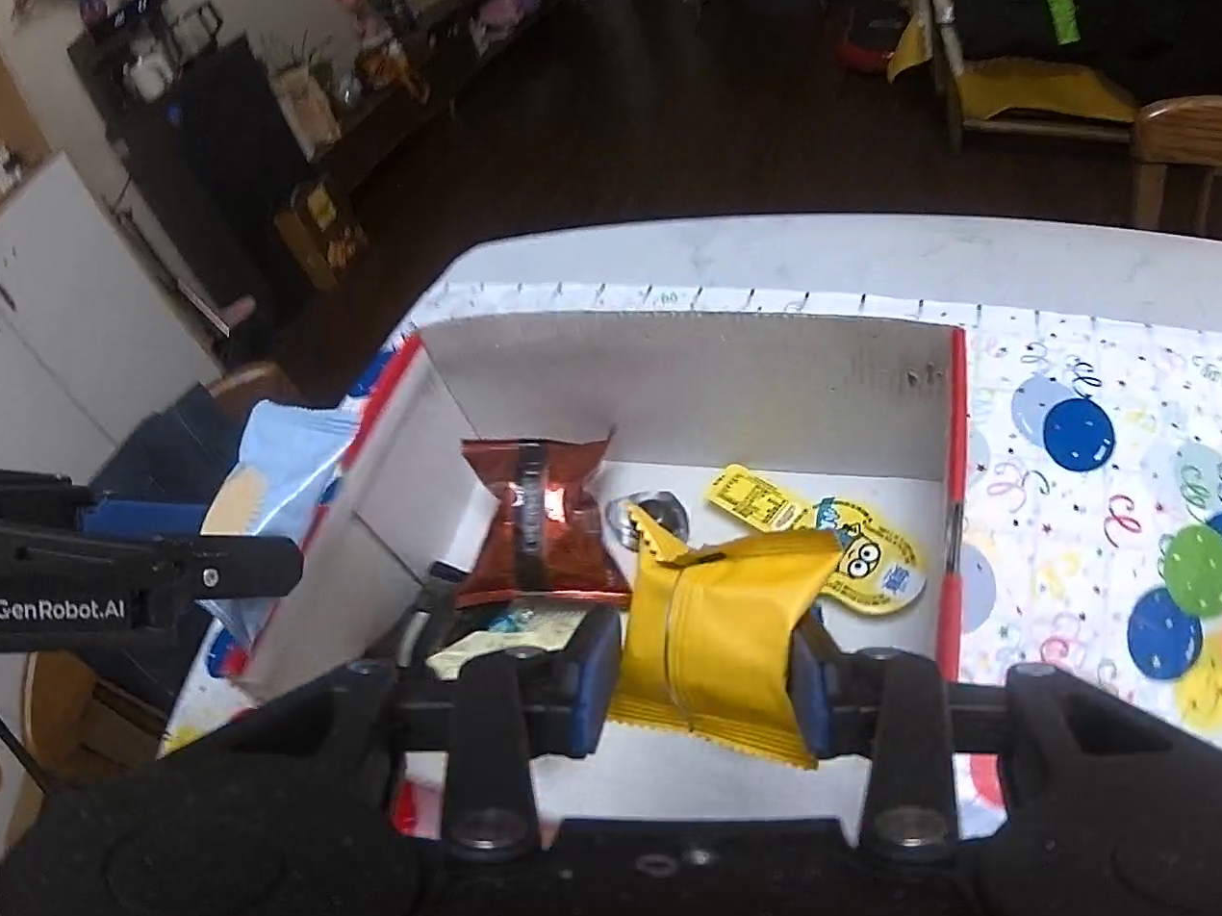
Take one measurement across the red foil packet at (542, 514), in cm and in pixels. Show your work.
Physical size ~ 7.9 cm
Edges: (542, 440), (543, 595)
Size in the image = sqrt((543 - 542)**2 + (595 - 440)**2) = 155 px
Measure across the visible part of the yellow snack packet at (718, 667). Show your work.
Physical size ~ 4.1 cm
Edges: (710, 739), (733, 542)
Size in the image = sqrt((733 - 710)**2 + (739 - 542)**2) = 198 px
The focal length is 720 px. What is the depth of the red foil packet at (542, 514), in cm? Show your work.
Depth = focal length * physical size / size in the image = 720 * 7.9 / 155 = 36.7 cm
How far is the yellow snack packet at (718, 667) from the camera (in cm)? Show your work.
Depth = focal length * physical size / size in the image = 720 * 4.1 / 198 = 14.9 cm
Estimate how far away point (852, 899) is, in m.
0.049
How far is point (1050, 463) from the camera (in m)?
0.353
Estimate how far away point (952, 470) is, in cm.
24.5
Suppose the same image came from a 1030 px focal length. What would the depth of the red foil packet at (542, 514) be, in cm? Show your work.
Depth = focal length * physical size / size in the image = 1030 * 7.9 / 155 = 52.5 cm
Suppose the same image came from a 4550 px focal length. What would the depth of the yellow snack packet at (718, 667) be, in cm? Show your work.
Depth = focal length * physical size / size in the image = 4550 * 4.1 / 198 = 94.2 cm
